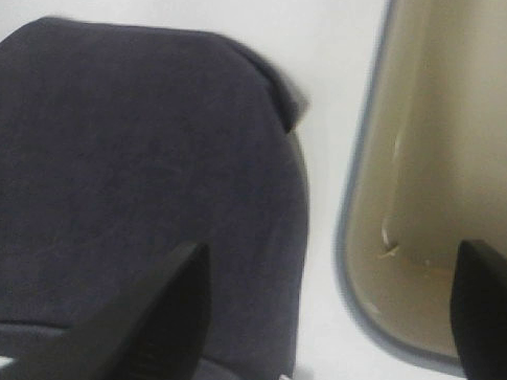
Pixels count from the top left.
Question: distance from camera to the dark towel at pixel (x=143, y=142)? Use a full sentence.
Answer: The camera's distance to the dark towel at pixel (x=143, y=142) comes out to 47.6 centimeters.

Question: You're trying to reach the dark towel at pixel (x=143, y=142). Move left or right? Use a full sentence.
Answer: The side of the gripper that the dark towel at pixel (x=143, y=142) is on is the left.

